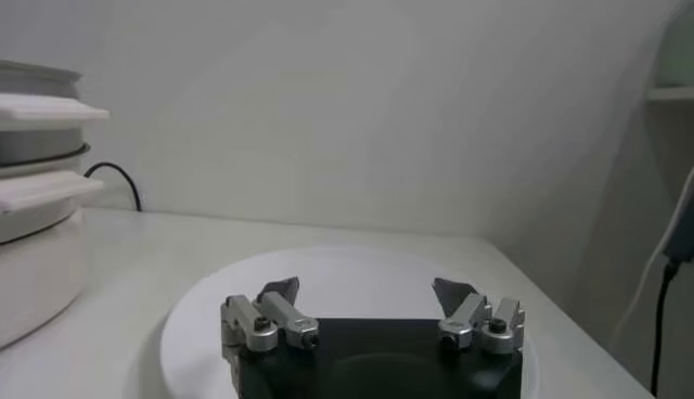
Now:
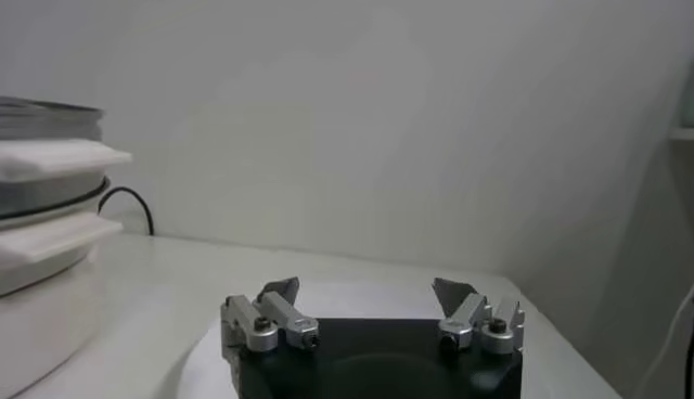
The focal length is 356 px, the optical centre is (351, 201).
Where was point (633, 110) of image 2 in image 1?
[611, 71]
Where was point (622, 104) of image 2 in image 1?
[600, 66]
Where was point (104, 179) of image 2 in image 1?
[84, 144]
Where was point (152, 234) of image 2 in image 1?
[139, 210]
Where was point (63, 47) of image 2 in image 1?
[37, 19]
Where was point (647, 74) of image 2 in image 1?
[624, 35]
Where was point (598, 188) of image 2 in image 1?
[577, 150]
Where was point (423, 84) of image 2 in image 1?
[404, 50]
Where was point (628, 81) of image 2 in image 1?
[605, 43]
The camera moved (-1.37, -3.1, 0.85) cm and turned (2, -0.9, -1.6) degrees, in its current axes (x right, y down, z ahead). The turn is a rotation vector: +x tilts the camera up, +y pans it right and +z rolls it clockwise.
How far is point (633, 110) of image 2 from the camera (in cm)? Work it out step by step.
Same point in image 1: (611, 71)
Lens distortion: small
With the camera's turn undone = (611, 71) rotated by (-2, 0.9, 1.6) degrees = (620, 91)
Parallax in y = 91 - 110 = -19 px
Pixels from centre = 91 - 201 = -110 px
Depth = (focal length × move down - pixels from centre × move ahead) / parallax = (356 × (-3.1) - (-110) × 0.85) / (-19) = (-1103.6 - (-93.5)) / (-19) = -1010.1 / (-19) = 53.2 cm
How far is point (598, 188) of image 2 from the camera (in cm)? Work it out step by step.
Same point in image 1: (577, 150)
Lens distortion: small
With the camera's turn undone = (577, 150) rotated by (-2, 0.9, 1.6) degrees = (585, 169)
Parallax in y = 169 - 188 = -19 px
Pixels from centre = 169 - 201 = -32 px
Depth = (focal length × move down - pixels from centre × move ahead) / parallax = (356 × (-3.1) - (-32) × 0.85) / (-19) = (-1103.6 - (-27.2)) / (-19) = -1076.4 / (-19) = 56.7 cm
